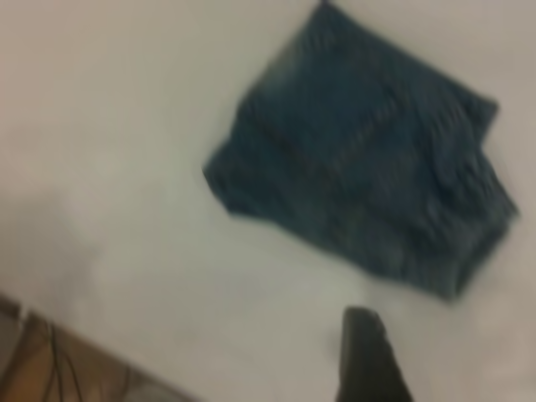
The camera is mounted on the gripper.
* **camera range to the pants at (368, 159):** 19.4 inches.
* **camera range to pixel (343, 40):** 20.5 inches.
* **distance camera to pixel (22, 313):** 21.9 inches.
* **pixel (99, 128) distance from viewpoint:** 22.2 inches.
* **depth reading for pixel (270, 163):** 20.4 inches.
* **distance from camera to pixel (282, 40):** 21.2 inches.
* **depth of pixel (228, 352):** 20.2 inches.
